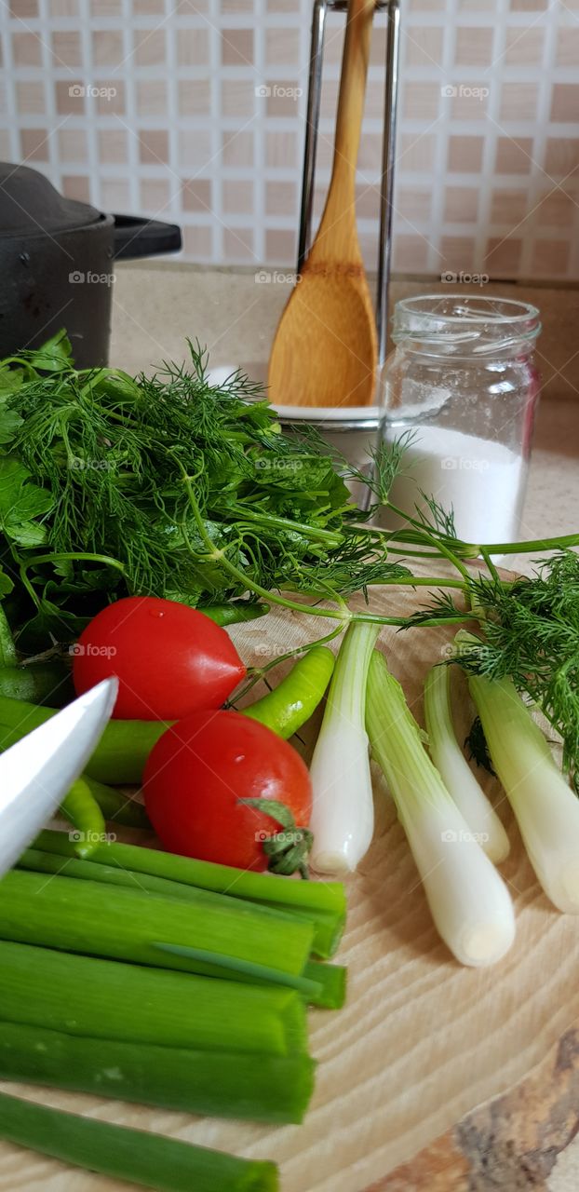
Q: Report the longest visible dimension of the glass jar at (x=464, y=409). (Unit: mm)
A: 110
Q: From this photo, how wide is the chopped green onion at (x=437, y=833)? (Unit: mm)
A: 18
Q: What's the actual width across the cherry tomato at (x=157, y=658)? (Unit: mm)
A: 41
